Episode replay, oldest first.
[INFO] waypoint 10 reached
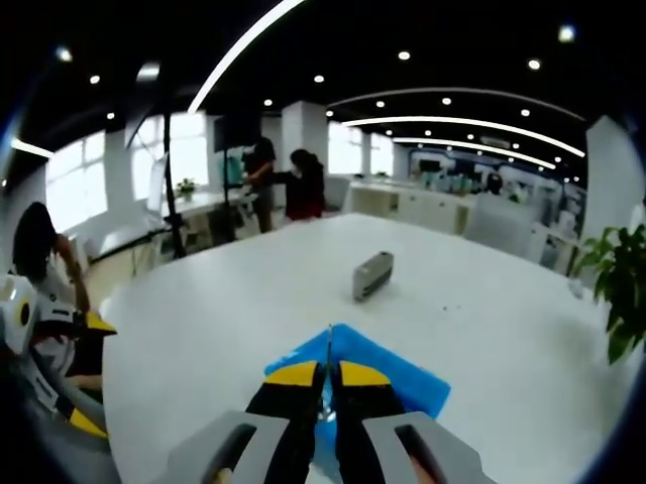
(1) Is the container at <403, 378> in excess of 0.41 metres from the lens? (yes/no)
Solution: no
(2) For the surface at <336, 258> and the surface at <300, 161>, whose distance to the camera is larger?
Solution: the surface at <300, 161>
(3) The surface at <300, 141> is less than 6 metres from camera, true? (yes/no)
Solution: yes
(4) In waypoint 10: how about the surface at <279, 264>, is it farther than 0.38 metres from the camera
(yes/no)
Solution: yes
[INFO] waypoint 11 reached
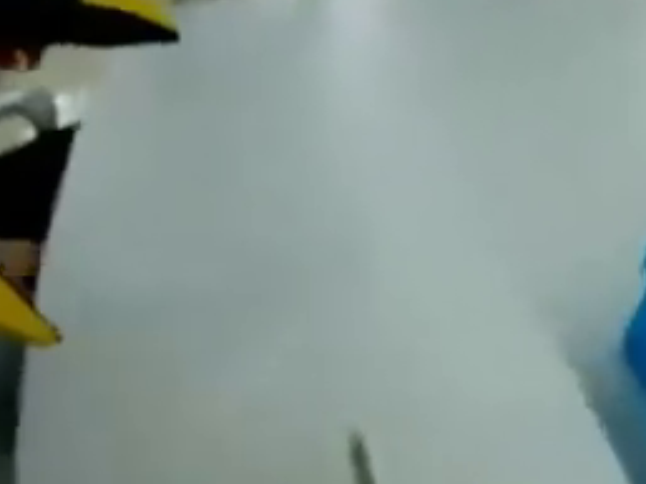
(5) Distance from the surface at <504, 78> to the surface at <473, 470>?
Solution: 0.32 metres
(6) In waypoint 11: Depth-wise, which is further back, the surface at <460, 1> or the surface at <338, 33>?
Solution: the surface at <460, 1>
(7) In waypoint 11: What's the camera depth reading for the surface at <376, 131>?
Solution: 0.34 metres
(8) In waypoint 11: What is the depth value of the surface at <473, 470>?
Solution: 0.17 metres
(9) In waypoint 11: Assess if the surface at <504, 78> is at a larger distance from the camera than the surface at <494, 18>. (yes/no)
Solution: no
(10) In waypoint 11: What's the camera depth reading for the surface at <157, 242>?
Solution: 0.28 metres
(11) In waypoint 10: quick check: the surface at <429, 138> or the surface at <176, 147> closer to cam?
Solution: the surface at <176, 147>
